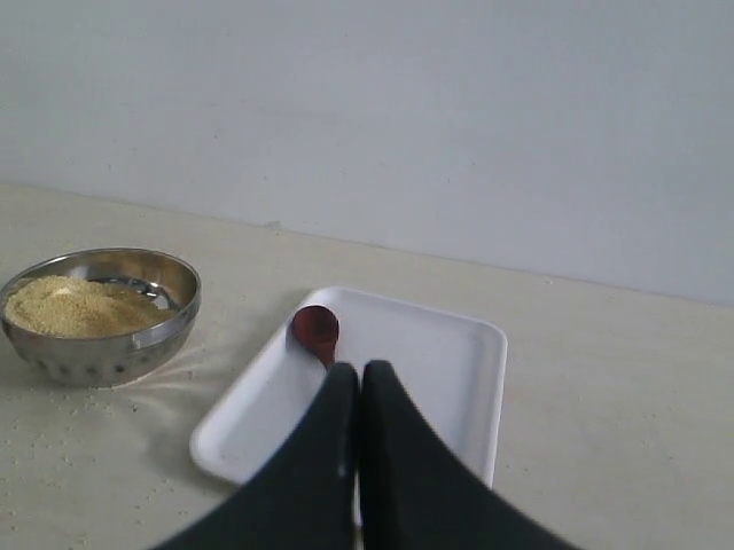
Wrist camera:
Question: Estimate depth: the surface at <262, 345>. Report lengths in millimeters.
Answer: 497

Question: Find the depth of the surface at <38, 122>. Report lengths in millimeters.
Answer: 731

Question: I'm trying to tell which is farther from the camera, the surface at <374, 410> or the surface at <220, 71>.
Answer: surface at <220, 71>

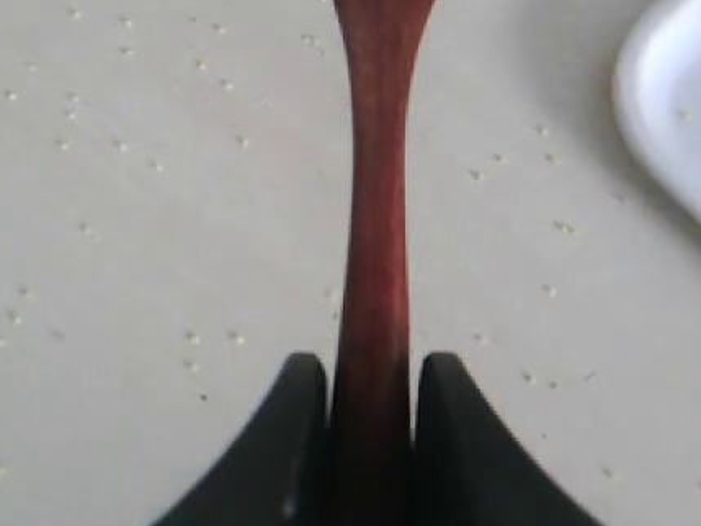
Question: Estimate depth: the surface at <67, 495>. Report lengths in millimeters.
Answer: 187

Question: Find the depth of the surface at <25, 126>. Report lengths in millimeters.
Answer: 202

Question: I'm trying to tell which is farther from the camera, the surface at <383, 396> or the surface at <692, 103>.
Answer: surface at <692, 103>

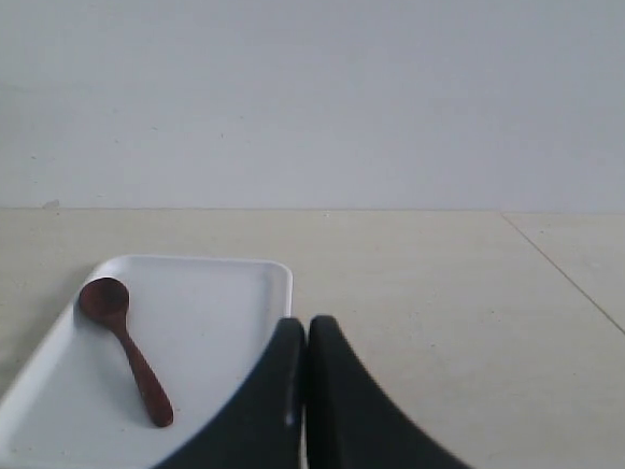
Question: Estimate depth: the surface at <105, 468>. Report lengths in millimeters.
Answer: 337

Question: Find the depth of the surface at <593, 201>. Report lengths in millimeters.
Answer: 734

Question: I'm trying to tell which is farther from the camera, the surface at <320, 33> or the surface at <368, 363>.
Answer: surface at <320, 33>

